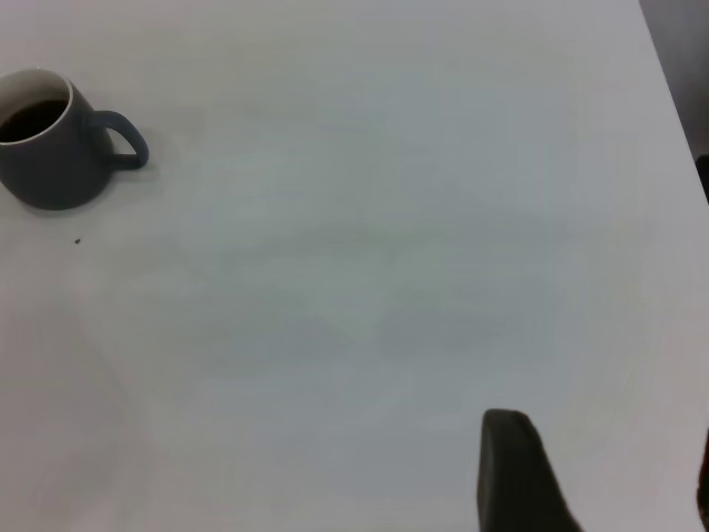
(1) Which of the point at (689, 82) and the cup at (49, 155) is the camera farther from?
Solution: I'd go with the point at (689, 82).
